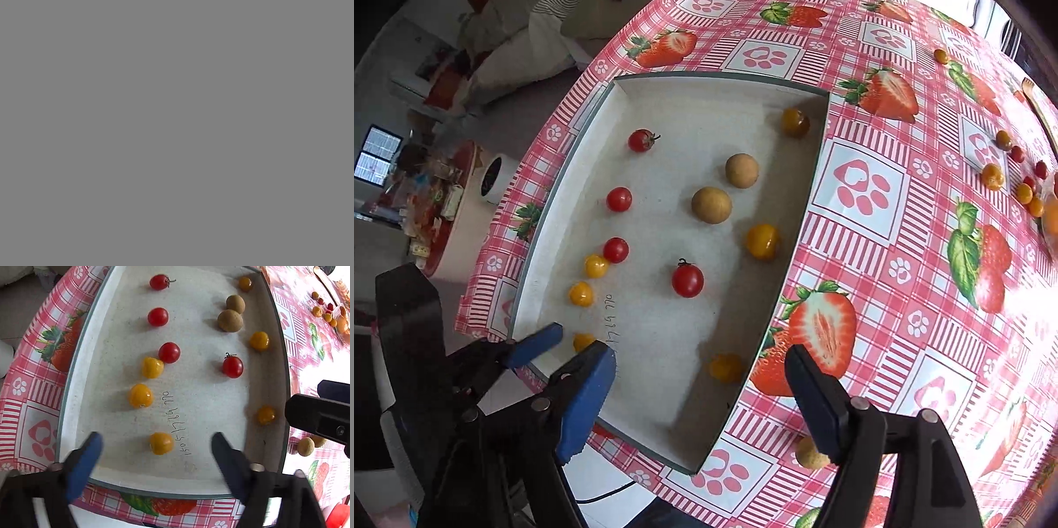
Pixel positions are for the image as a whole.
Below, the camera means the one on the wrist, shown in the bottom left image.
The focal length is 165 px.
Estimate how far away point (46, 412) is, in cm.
14.7
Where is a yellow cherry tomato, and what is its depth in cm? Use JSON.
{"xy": [160, 443], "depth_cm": 13.0}
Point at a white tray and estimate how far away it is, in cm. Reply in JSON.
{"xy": [91, 357], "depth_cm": 16.1}
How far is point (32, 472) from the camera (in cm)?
12.9
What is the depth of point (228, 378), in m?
0.157
